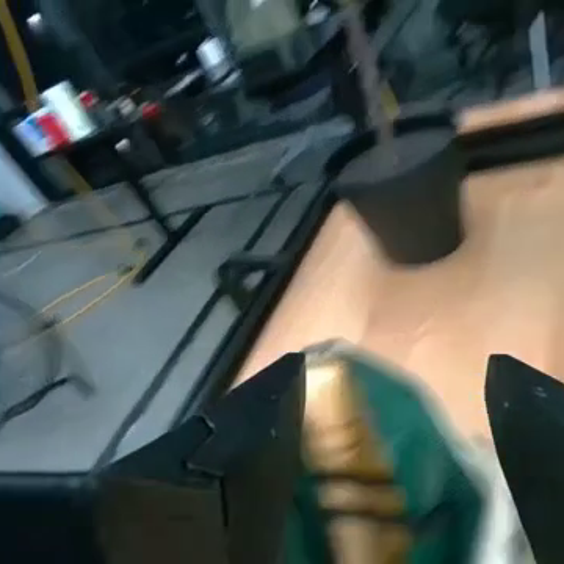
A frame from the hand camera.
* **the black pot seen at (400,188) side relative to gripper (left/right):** right
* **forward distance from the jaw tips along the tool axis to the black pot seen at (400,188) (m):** 0.289
